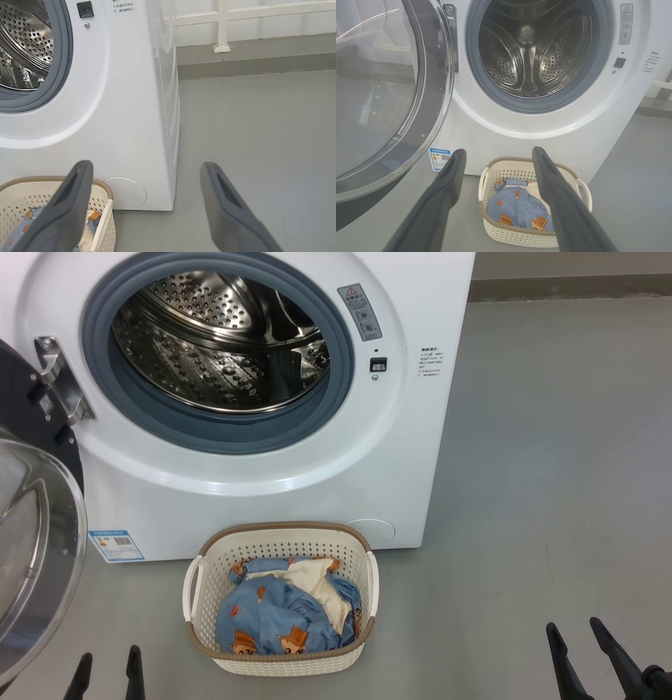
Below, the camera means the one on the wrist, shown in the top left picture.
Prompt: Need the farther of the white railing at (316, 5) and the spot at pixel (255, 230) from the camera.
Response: The white railing at (316, 5)

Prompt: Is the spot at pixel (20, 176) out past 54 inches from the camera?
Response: No

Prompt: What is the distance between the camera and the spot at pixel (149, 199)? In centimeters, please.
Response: 59.3 centimeters

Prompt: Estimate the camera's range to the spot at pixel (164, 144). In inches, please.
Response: 19.9 inches

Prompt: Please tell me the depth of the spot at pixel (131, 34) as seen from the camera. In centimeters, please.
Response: 39.4 centimeters

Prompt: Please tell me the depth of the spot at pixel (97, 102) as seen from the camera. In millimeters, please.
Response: 469 millimeters

